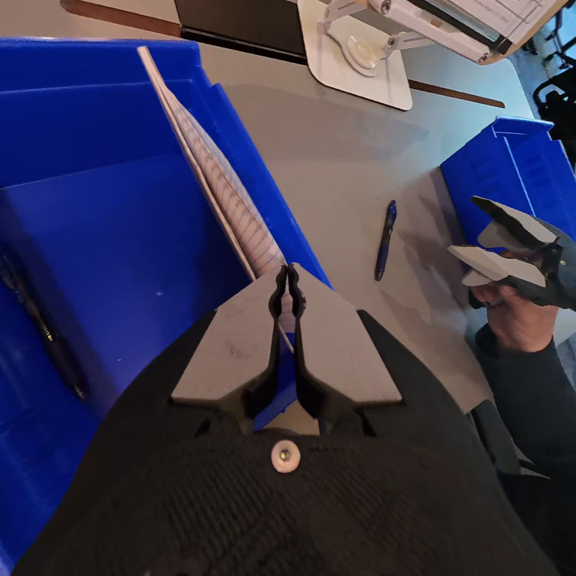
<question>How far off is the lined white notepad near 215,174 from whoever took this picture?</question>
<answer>Around 148 mm.</answer>
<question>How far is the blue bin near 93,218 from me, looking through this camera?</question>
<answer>Around 225 mm.</answer>
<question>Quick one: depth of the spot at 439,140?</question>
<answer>Around 482 mm.</answer>
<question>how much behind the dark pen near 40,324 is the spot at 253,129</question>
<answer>Around 124 mm.</answer>
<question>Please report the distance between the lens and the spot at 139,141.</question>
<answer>Around 231 mm.</answer>
